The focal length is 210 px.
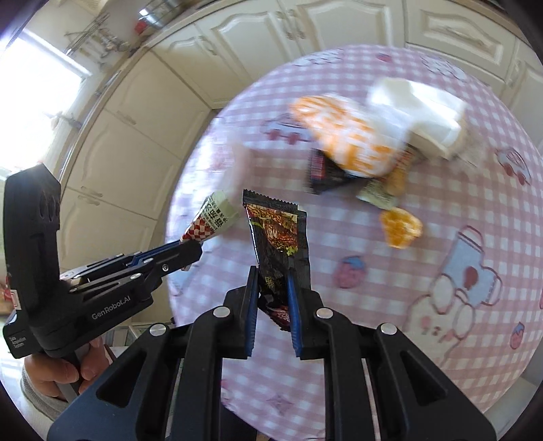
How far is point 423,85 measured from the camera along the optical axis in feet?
0.412

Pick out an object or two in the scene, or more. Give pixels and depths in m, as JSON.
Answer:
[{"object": "black snack wrapper", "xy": [278, 237], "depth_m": 0.129}, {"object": "table", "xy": [373, 305], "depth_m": 0.153}, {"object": "dark wrapper", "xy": [326, 173], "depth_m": 0.186}]

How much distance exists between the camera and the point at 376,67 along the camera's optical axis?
20.4 cm

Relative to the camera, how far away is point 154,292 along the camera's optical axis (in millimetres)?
1195

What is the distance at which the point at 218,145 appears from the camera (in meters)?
0.204

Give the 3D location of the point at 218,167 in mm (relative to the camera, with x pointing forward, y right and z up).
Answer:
(201, -54, 53)

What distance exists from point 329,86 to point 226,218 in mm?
216

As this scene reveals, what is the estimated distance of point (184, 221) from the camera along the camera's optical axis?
0.257 meters

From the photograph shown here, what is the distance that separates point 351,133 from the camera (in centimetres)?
13.7

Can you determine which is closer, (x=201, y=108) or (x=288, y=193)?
(x=288, y=193)

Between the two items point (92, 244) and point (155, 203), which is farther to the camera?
point (155, 203)

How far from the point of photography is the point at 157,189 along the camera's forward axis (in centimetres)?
114.8

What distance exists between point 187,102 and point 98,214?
2.840ft

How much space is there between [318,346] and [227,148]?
19.1cm

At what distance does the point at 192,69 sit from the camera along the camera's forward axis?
893mm

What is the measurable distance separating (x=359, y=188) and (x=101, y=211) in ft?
3.892

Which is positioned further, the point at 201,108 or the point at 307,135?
the point at 201,108

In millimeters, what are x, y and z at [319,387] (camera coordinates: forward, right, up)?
(146, 45, -157)
